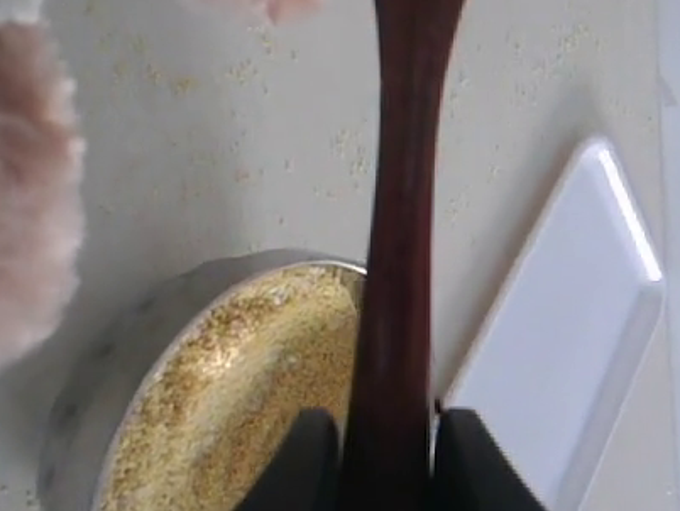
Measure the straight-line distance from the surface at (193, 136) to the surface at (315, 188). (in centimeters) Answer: Just about 6.3 cm.
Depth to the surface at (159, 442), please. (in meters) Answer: Looks like 0.240 m.
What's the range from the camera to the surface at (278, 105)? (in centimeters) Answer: Looks like 31.1 cm.
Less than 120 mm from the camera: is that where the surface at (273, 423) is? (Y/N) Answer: N
